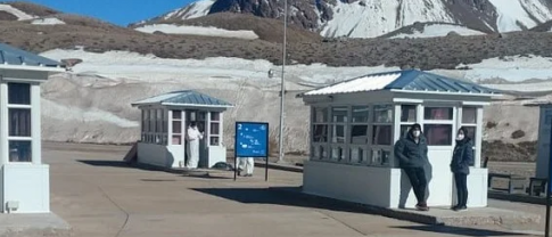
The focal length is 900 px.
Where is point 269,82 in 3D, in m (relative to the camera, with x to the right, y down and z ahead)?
(-0.38, -2.11, 53.96)

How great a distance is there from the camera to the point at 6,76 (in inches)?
545

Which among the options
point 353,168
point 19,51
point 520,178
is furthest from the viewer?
point 520,178

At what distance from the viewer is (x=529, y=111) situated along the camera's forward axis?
44146mm

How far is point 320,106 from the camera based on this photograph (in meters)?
19.0

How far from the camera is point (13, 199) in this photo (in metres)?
14.0

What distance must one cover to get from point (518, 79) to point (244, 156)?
28669 millimetres

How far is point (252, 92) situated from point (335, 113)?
33527mm

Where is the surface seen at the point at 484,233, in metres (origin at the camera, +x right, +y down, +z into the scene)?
(3.10, 1.70, 13.25)

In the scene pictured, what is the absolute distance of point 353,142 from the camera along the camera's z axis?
17611 millimetres

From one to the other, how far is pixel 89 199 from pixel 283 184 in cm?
717

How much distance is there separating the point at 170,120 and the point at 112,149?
15129 mm

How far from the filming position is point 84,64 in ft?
199

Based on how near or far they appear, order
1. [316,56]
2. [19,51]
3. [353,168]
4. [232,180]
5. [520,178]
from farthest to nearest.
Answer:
1. [316,56]
2. [232,180]
3. [520,178]
4. [353,168]
5. [19,51]

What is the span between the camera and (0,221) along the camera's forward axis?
12.9 metres

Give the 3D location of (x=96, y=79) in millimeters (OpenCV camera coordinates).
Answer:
(-10910, -2360, 56161)

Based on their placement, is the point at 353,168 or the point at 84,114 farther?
the point at 84,114

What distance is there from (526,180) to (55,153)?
23597 millimetres

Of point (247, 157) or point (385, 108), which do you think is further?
point (247, 157)

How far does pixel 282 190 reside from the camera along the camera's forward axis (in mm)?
21333

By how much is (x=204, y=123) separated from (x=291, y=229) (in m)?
17.9

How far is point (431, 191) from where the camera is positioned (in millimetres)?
15823
